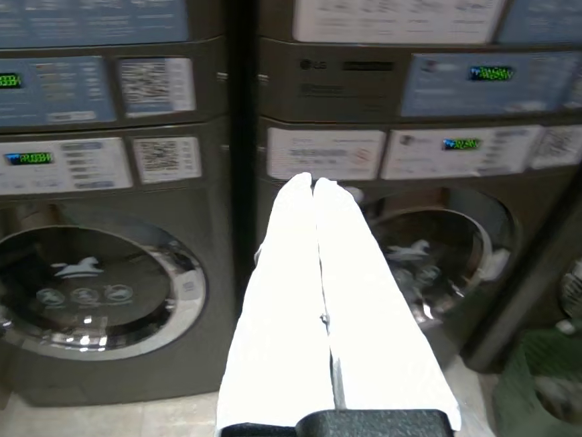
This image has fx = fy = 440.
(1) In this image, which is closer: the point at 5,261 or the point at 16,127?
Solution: the point at 16,127
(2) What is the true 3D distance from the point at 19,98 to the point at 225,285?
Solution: 0.588 metres
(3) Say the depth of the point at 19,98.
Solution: 0.624 metres
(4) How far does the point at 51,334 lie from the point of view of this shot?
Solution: 1.059 metres
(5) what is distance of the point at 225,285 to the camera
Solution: 1.043 metres
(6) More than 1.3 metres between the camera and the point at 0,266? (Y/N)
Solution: N
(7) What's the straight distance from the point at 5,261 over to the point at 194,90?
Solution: 0.573 metres
